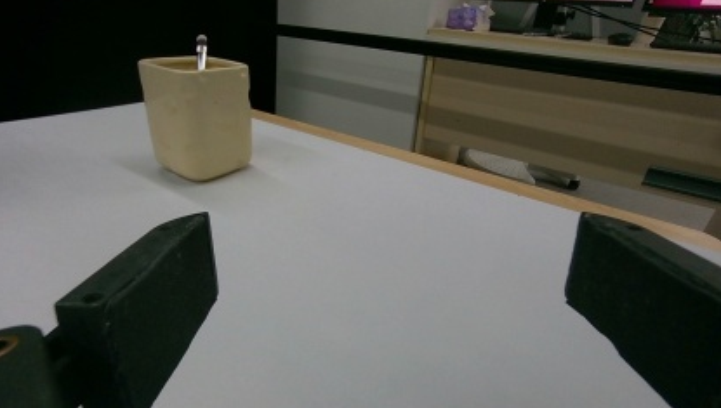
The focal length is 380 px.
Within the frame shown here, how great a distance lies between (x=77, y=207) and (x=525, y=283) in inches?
14.41

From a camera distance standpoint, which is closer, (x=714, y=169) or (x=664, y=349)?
(x=664, y=349)

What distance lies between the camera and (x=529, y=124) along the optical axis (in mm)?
1364

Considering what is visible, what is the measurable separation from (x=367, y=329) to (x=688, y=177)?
1.388 m

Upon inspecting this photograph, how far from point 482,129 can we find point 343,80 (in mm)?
628

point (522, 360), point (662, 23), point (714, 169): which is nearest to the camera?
point (522, 360)

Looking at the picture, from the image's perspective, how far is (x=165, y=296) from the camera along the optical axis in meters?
0.071

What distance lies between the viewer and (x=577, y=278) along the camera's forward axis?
0.277ft

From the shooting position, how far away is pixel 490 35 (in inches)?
51.07

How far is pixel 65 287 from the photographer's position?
231mm

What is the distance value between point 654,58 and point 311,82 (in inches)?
49.46

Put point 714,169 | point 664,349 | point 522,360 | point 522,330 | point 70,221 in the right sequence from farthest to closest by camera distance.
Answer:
point 714,169, point 70,221, point 522,330, point 522,360, point 664,349

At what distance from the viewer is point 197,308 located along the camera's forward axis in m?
0.083

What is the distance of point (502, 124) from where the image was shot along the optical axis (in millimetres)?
1414

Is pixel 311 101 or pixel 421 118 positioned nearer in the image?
pixel 421 118

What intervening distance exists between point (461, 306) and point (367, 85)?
1.471m

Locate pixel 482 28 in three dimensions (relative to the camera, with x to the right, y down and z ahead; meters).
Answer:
(0.449, -0.648, 1.390)

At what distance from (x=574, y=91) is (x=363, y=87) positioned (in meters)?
0.791

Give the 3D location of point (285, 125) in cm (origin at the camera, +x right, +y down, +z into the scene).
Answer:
(-12.4, -13.0, 62.9)

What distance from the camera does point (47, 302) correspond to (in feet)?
0.717

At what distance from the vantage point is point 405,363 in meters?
0.200

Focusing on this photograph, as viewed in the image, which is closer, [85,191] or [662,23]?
[85,191]

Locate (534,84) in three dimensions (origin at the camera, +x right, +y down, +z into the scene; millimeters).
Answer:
(600, -414, 1303)
